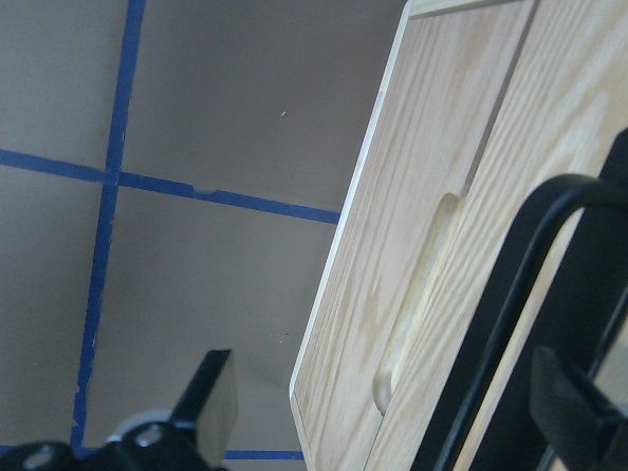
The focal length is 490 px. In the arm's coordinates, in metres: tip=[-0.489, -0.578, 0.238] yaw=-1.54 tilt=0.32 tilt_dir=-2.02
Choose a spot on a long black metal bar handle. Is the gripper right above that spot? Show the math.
Long black metal bar handle: at (478, 340)
Going straight down, the gripper lands at: (280, 191)
Offset right in the image ≈ 0.024 m
Offset up in the image ≈ 0.012 m (measured parallel to the ground, though from here the point appears below the landing spot)
Image right, in the arm's axes = (cos(yaw), sin(yaw)) = (cos(-1.54), sin(-1.54)) = (0.031, -1.000)
Image up, in the arm's axes = (-sin(yaw), cos(yaw)) = (1.000, 0.031)
Move = offset right × image right + offset up × image up = 0.024 × (0.031, -1.000) + 0.012 × (1.000, 0.031) = (0.013, -0.024) m
New position = tip + move = (-0.489, -0.578) + (0.013, -0.024) = (-0.476, -0.602) m
Length of the move = √(0.013² + (-0.024)²) = 0.027 m
Lined up (within 0.02 m)? 0.027 ≥ 0.02, so no
